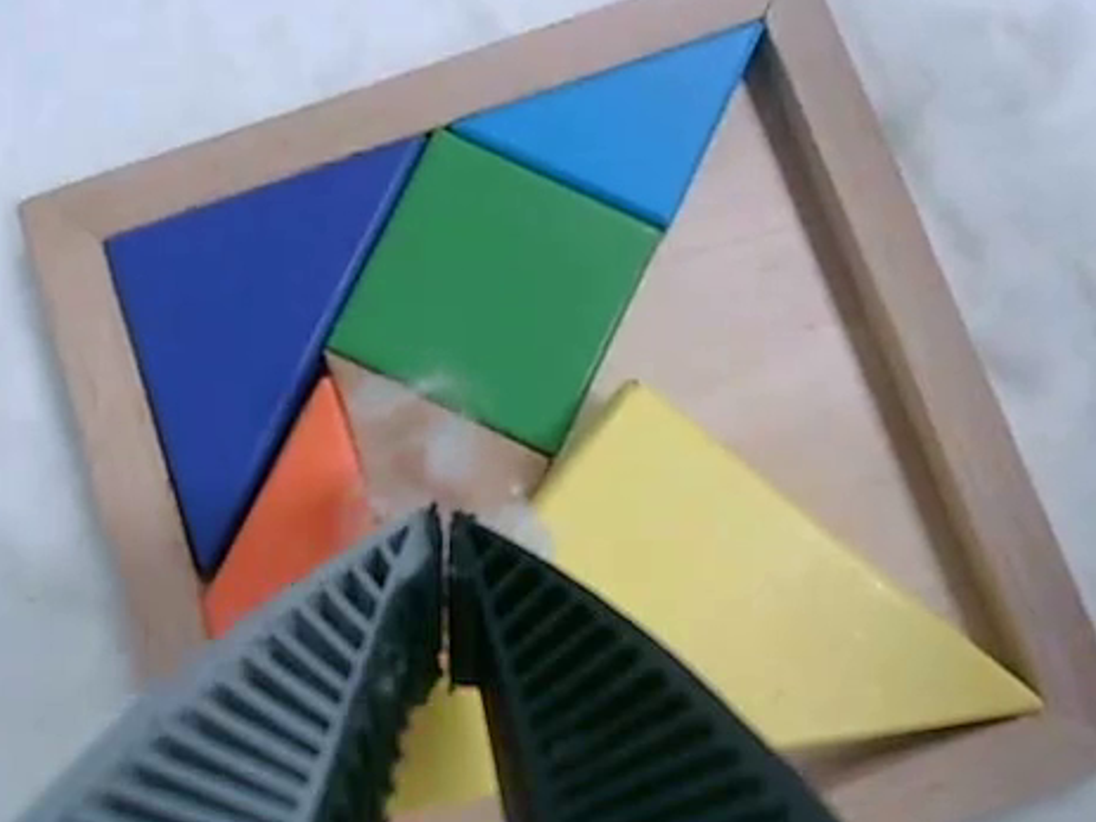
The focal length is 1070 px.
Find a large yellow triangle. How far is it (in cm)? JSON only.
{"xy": [761, 581], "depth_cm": 13.3}
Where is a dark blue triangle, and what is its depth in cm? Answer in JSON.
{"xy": [242, 294], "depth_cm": 14.3}
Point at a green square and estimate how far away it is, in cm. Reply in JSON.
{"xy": [495, 283], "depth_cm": 14.2}
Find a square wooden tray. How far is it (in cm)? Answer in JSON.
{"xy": [895, 358], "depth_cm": 14.3}
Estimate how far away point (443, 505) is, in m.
0.14
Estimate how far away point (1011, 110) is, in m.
0.15
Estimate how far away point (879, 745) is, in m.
0.14
